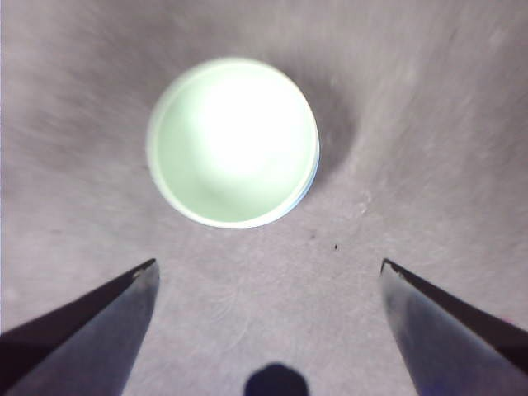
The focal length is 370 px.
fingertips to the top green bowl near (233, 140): 23.7 centimeters
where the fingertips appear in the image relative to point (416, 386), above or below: above
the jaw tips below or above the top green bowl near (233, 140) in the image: below
